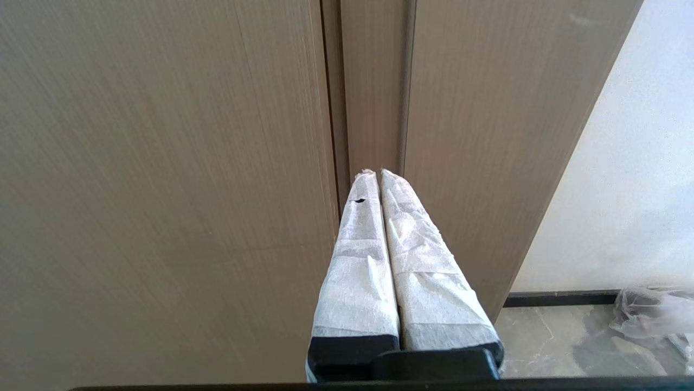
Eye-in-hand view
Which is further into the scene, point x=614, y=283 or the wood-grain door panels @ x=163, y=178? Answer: Point x=614, y=283
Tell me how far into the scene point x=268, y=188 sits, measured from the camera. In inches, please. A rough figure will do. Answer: Around 13 inches
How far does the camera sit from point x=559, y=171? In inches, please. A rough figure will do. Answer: Around 15 inches
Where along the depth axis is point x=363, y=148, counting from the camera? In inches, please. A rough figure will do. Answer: Around 15 inches
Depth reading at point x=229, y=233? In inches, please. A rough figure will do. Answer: Around 15 inches
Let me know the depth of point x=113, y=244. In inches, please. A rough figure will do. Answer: Around 15 inches
